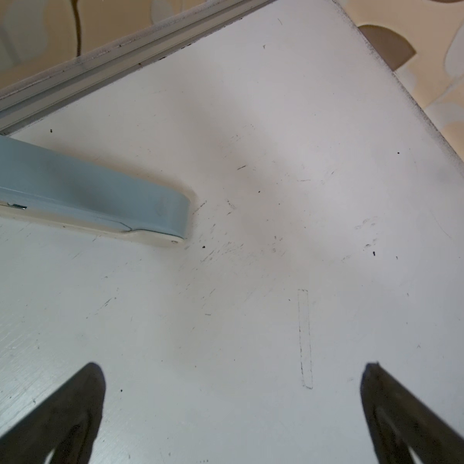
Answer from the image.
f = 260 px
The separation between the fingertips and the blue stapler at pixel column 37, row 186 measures 17 centimeters.
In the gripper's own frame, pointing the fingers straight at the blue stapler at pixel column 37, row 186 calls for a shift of 13 centimeters to the left and 4 centimeters up.
